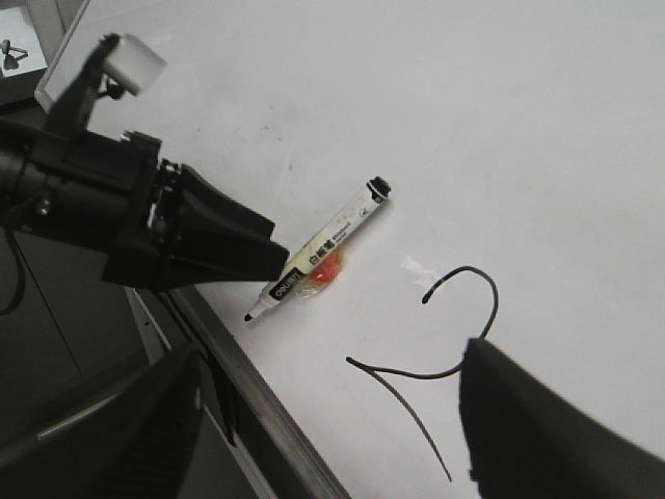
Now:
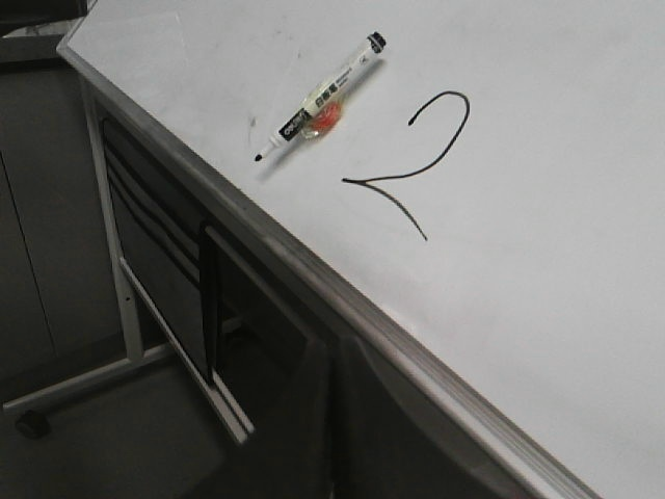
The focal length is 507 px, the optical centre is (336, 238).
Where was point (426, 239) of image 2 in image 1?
[450, 479]
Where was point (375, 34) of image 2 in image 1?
[376, 180]
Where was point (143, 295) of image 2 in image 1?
[159, 332]
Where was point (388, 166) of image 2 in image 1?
[399, 356]
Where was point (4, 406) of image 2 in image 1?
[38, 436]
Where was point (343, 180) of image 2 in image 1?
[348, 359]
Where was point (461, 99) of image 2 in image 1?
[487, 283]
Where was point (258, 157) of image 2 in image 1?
[247, 317]
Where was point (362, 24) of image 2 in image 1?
[360, 143]
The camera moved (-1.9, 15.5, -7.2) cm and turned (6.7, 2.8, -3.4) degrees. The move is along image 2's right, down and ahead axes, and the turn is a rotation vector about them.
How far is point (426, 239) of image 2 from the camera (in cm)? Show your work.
In image 1: (450, 479)
Lens distortion: small
Without the rotation = (450, 479) rotated by (-6.7, -2.8, 3.4) degrees = (414, 560)
Parallax in y = 560 − 239 = 321 px
Pixels from centre = 560 − 238 = 322 px
Depth = (focal length × move down − pixels from centre × move ahead) ÷ parallax = (507 × 15.5 − 322 × (-7.2)) ÷ 321 = (7858.5 − (-2318.4)) ÷ 321 = 10176.9 ÷ 321 = 31.7 cm
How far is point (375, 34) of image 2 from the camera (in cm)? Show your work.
In image 1: (376, 180)
Lens distortion: small
Without the rotation = (376, 180) rotated by (-6.7, -2.8, 3.4) degrees = (353, 241)
Parallax in y = 241 − 34 = 207 px
Pixels from centre = 241 − 238 = 3 px
Depth = (focal length × move down − pixels from centre × move ahead) ÷ parallax = (507 × 15.5 − 3 × (-7.2)) ÷ 207 = (7858.5 − (-21.6)) ÷ 207 = 7880.1 ÷ 207 = 38.1 cm
